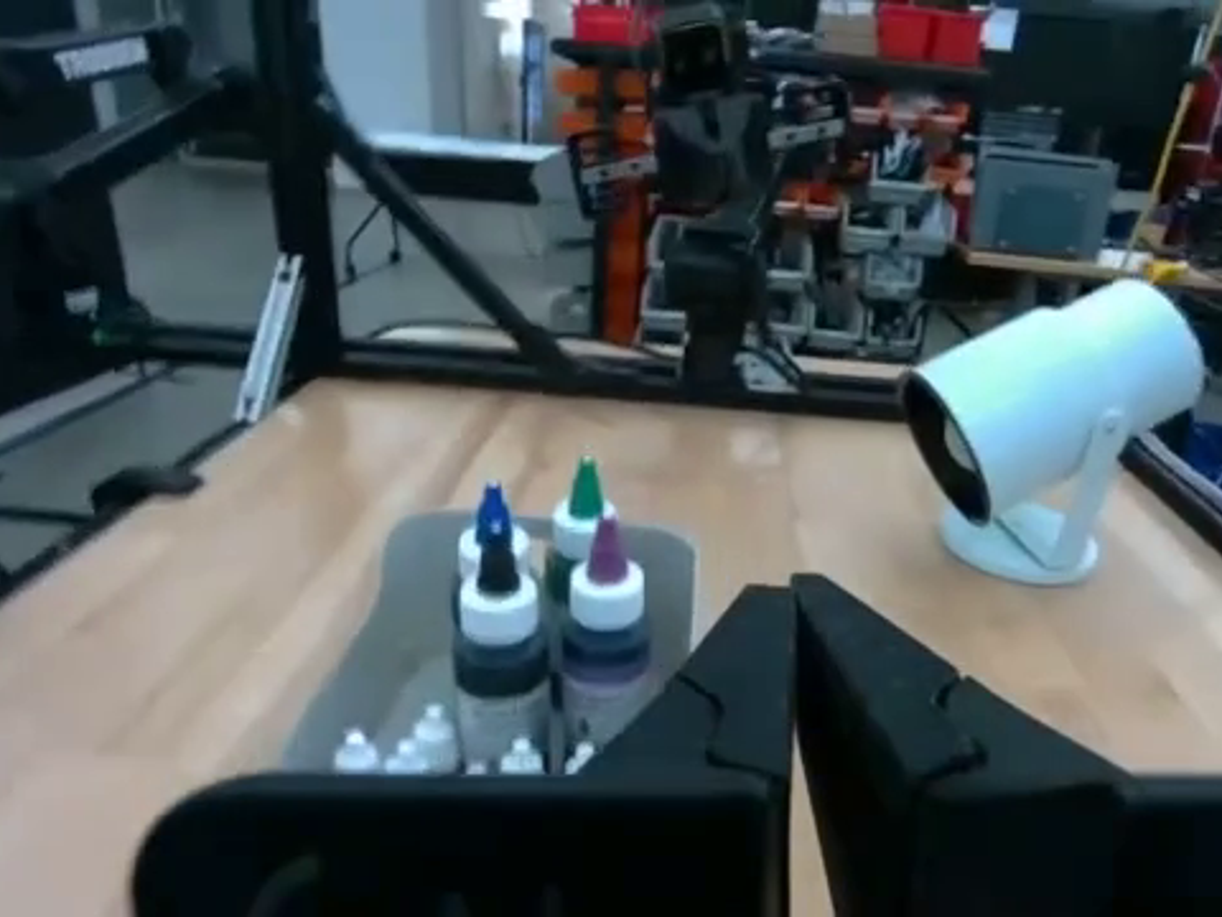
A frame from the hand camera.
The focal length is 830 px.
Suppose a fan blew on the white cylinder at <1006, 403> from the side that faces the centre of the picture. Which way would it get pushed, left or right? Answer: Right.
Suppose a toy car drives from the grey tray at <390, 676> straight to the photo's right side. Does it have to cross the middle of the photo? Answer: Yes.
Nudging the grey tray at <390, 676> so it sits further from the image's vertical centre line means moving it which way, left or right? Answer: Left.
